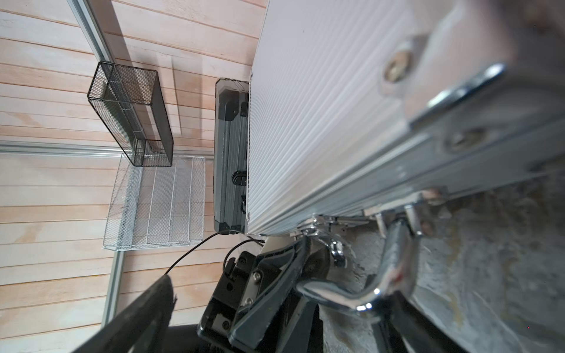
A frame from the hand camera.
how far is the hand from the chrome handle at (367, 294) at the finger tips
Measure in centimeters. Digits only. 4.2
